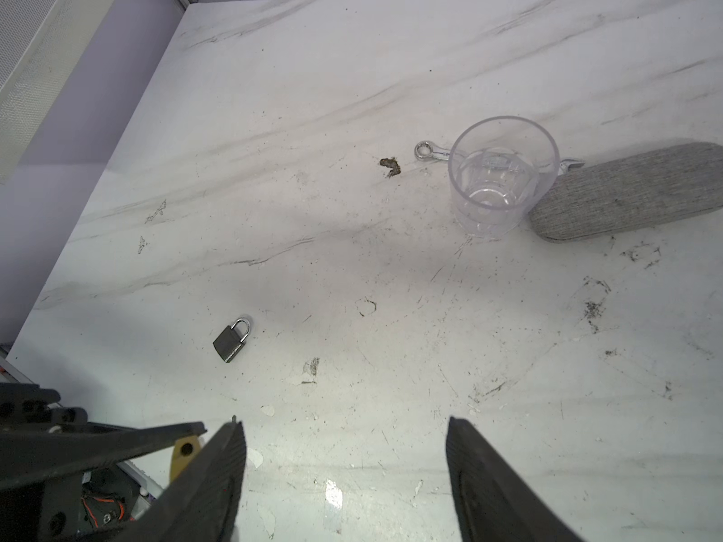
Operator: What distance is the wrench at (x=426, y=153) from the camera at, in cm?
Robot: Around 38 centimetres.
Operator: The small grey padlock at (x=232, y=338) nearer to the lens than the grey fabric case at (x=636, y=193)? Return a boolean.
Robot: false
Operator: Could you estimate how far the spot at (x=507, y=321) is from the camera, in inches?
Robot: Estimated at 12 inches.
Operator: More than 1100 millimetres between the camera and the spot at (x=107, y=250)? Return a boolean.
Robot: false
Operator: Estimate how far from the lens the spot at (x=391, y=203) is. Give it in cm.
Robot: About 37 centimetres.
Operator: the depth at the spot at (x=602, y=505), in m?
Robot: 0.26 metres from the camera.
